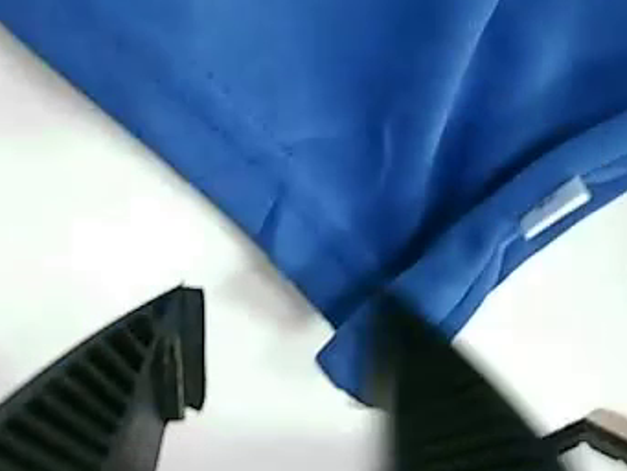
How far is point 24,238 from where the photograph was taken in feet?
0.64

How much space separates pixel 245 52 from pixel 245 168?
0.090 feet

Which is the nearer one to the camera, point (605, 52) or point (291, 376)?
point (605, 52)

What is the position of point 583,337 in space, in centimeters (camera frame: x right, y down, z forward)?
(7.3, 2.7, 23.4)

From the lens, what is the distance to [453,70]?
0.18 metres

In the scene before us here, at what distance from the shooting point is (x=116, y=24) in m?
0.17

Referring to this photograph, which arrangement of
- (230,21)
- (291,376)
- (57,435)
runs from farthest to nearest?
(291,376), (230,21), (57,435)

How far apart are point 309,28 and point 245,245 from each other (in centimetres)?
5.7

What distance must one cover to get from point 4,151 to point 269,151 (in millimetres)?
60

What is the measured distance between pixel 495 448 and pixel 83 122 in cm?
11.9

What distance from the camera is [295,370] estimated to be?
0.23m

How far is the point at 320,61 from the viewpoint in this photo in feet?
0.59

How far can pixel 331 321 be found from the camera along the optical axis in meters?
0.21

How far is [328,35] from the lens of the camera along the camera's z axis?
0.580 feet

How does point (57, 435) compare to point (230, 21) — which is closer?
point (57, 435)

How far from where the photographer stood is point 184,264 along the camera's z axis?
205 mm

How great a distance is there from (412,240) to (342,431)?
71mm

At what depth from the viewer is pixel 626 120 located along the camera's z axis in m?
0.19

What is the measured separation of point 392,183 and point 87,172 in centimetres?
7.1

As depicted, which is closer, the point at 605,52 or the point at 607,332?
the point at 605,52

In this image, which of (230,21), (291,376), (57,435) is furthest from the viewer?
(291,376)

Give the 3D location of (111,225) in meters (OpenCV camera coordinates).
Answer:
(-0.048, -0.002, 0.195)

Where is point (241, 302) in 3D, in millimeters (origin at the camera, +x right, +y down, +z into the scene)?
(-18, 17, 213)
